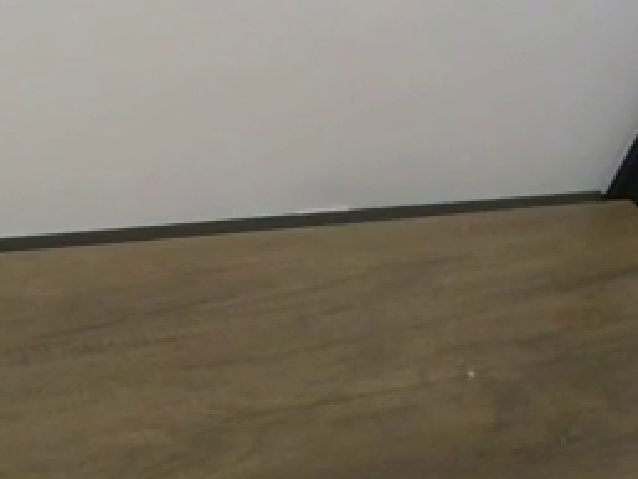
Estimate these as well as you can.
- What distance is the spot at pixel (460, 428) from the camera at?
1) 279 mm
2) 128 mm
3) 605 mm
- 3)
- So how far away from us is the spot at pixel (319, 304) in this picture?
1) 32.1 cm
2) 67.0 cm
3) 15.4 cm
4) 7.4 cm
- 2)
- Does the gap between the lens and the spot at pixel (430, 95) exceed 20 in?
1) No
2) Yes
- 2)
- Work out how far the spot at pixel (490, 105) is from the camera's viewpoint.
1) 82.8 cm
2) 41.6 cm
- 1)
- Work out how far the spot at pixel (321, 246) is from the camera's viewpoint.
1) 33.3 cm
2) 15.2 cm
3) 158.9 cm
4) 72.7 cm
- 4)
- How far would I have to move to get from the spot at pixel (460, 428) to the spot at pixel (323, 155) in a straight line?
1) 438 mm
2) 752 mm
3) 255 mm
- 3)
